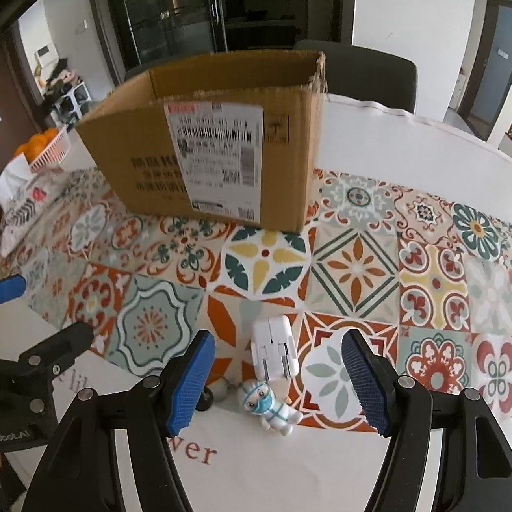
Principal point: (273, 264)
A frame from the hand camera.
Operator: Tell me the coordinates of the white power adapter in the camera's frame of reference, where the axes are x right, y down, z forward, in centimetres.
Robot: (-0.3, 5.1, 15.4)
